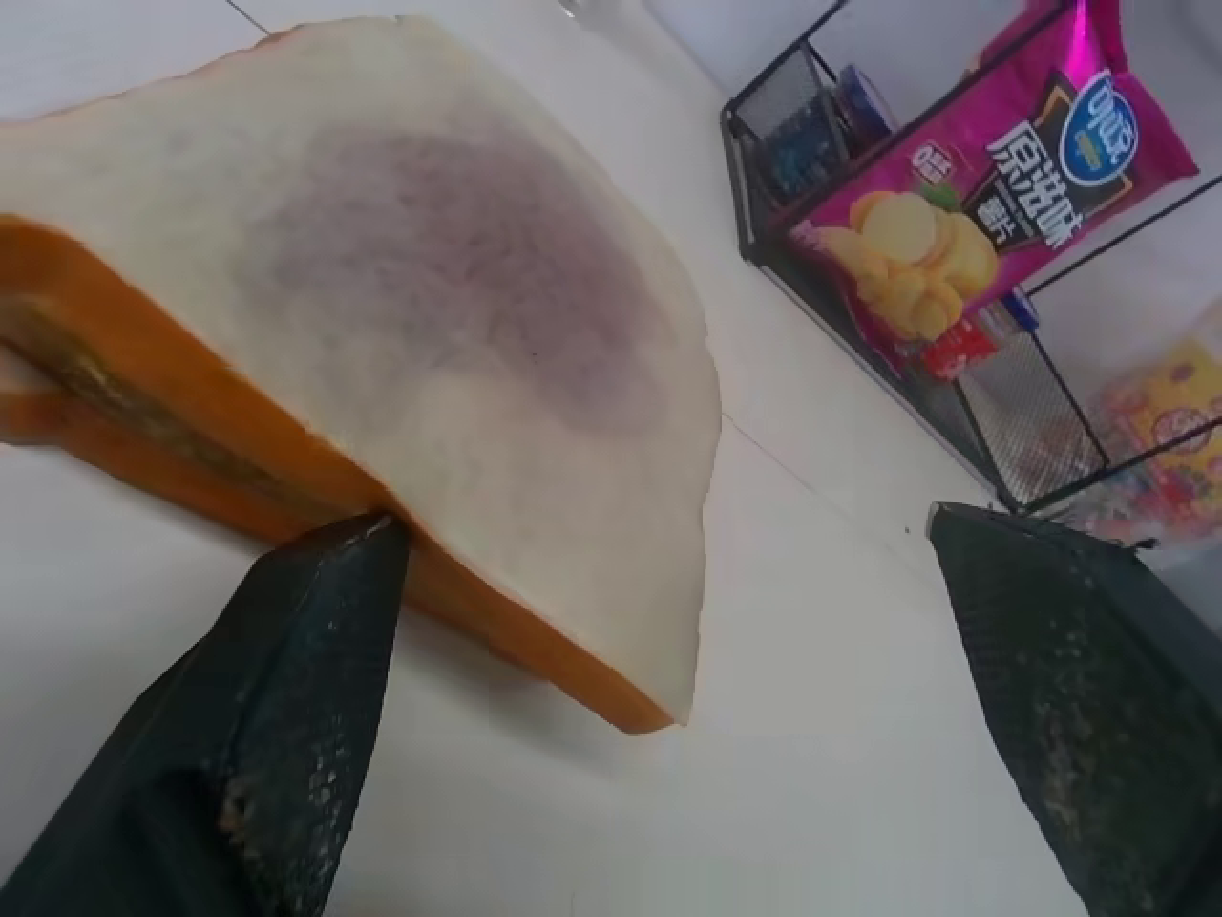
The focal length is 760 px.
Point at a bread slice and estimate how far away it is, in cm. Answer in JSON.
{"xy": [325, 266], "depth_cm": 10.2}
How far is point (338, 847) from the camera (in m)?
0.073
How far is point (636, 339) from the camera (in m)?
0.159
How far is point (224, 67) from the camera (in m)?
0.112
